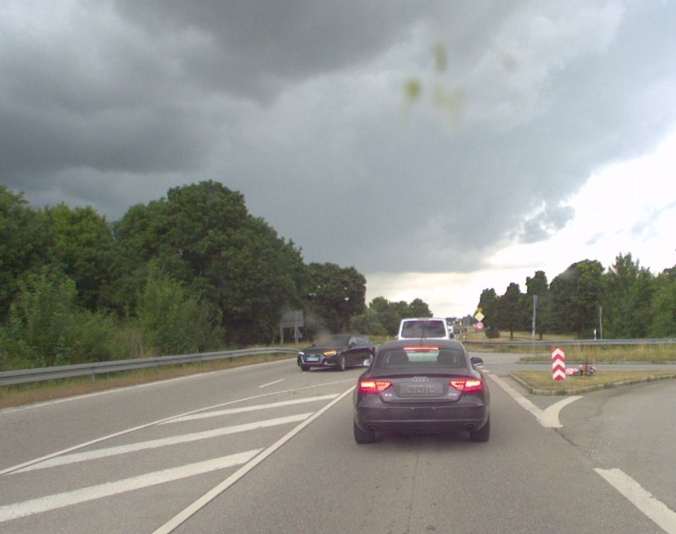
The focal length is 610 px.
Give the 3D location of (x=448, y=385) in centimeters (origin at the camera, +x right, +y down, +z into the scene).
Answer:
(138, 144, 729)

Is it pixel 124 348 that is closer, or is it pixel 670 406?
pixel 670 406

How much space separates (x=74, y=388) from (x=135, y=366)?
4083 mm

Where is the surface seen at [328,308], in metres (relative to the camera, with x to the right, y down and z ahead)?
(-0.67, 5.01, 74.05)

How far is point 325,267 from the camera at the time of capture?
7713 centimetres

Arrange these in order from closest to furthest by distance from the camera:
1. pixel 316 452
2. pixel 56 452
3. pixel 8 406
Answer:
1. pixel 316 452
2. pixel 56 452
3. pixel 8 406

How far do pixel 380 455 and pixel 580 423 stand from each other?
376cm

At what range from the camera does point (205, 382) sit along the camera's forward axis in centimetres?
1978

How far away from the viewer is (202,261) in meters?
47.2

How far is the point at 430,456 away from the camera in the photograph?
713 cm

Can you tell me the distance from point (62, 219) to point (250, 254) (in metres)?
15.1

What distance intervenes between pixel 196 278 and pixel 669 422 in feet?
121

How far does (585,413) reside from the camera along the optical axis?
10.1m

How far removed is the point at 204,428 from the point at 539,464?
18.6 feet

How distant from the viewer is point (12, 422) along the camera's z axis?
38.3 ft

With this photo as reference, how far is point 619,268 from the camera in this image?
56.5 metres

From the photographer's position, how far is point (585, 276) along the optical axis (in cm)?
6366

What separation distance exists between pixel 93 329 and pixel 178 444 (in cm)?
1490

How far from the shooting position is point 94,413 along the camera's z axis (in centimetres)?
1262

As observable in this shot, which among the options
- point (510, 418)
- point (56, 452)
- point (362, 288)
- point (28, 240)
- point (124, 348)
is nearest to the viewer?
point (56, 452)

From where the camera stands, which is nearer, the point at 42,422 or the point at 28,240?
the point at 42,422

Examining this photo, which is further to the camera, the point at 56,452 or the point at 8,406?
the point at 8,406

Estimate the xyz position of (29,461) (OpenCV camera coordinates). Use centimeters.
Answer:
(-365, 236, 783)
